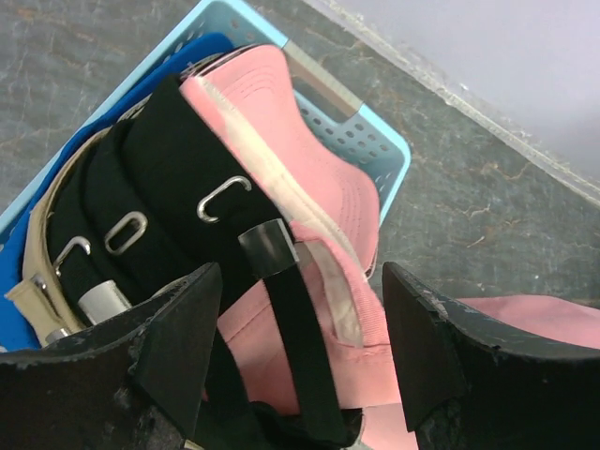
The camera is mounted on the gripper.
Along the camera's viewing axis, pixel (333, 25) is forty-two centimetres out.
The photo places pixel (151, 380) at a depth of eight centimetres.
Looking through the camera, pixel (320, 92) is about thirty-one centimetres away.
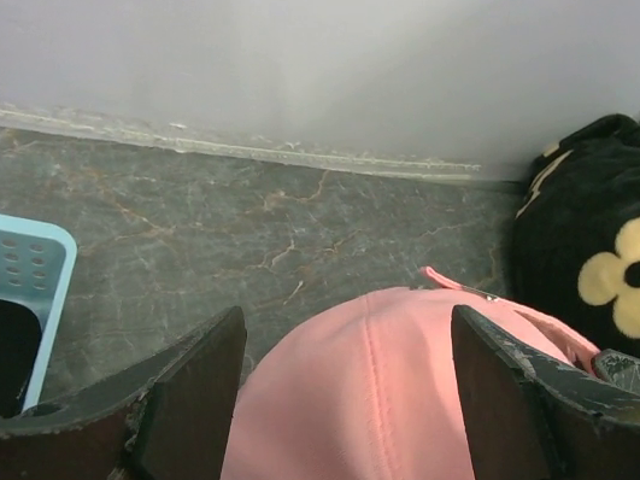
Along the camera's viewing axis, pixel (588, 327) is forty-three centimetres out.
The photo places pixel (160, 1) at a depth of thirty-six centimetres.
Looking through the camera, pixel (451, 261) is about fifty-six centimetres away.
